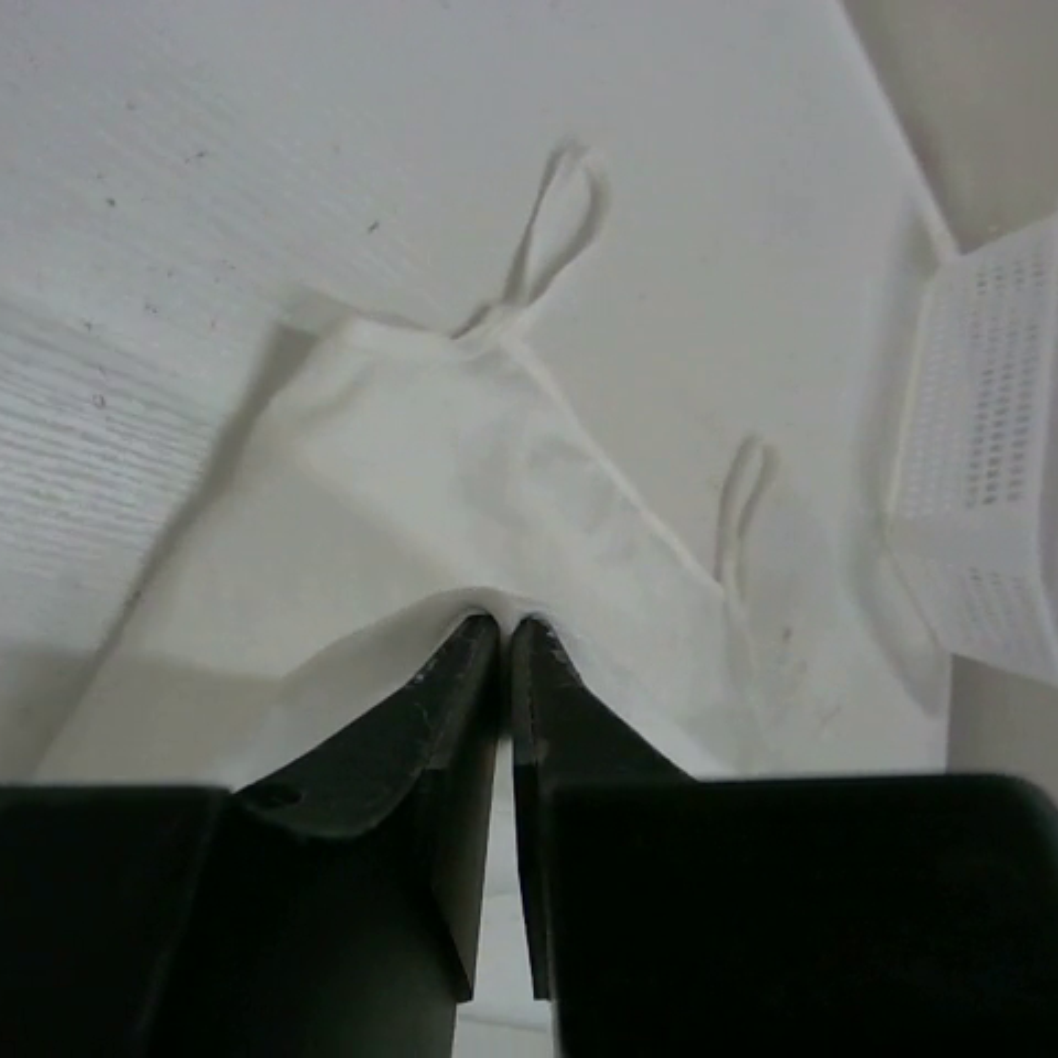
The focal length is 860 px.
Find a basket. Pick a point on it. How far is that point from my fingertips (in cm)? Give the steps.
Where the fingertips would meet: at (502, 637), depth: about 14.9 cm
Basket: at (995, 479), depth: about 55.9 cm
Forward = object depth - fingertip depth = 55.9 - 14.9 = 41.0 cm
Right of the fingertips: about 31.0 cm
Down from the fingertips: about -5.7 cm
Total distance = sqrt(forward^2 + right^2 + down^2) = sqrt(41.0^2 + 31.0^2 + (-5.7)^2) = 51.7 cm
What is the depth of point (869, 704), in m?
0.594
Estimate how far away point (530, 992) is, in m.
0.306
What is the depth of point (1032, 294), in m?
0.625
